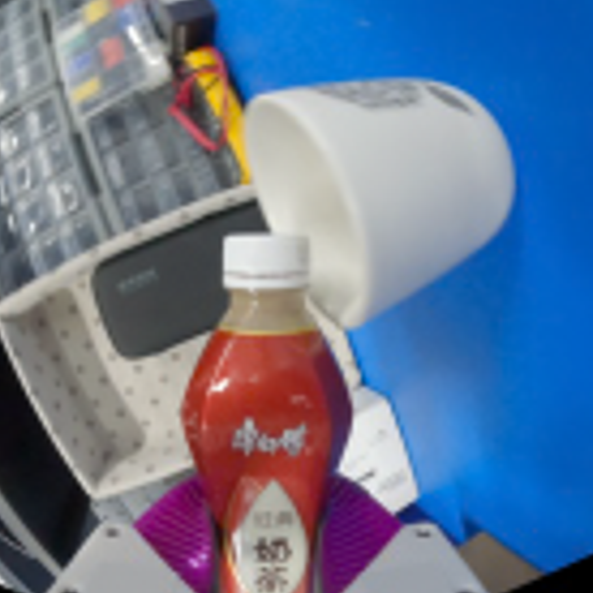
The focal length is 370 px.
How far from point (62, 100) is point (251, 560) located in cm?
55.0

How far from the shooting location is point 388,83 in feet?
0.406

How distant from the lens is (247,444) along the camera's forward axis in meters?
0.094

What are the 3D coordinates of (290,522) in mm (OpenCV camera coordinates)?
(-1, 67, 97)

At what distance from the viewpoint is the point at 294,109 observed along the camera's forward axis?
0.098 meters

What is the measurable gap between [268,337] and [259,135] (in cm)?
8.5

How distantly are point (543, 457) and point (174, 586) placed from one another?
0.200m

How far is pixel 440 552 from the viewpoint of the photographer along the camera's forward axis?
0.249 feet

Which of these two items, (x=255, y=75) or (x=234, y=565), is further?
(x=255, y=75)

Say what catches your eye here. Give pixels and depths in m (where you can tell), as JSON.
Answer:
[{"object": "white paper cup", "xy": [384, 178], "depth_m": 0.095}, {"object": "orange cable", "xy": [217, 126]}, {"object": "red-labelled drink bottle", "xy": [264, 444], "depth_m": 0.095}]

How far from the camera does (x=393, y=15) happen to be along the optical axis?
0.137 meters

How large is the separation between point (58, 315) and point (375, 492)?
42.9cm

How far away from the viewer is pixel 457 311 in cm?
21.0

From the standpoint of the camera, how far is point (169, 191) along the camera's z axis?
0.446 metres

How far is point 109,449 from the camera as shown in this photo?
0.417 metres

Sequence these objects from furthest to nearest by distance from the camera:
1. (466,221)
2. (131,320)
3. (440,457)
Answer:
(131,320) → (440,457) → (466,221)

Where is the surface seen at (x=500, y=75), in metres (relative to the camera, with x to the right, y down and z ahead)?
(0.080, -0.086, 0.108)

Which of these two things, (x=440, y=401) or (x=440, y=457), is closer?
(x=440, y=401)
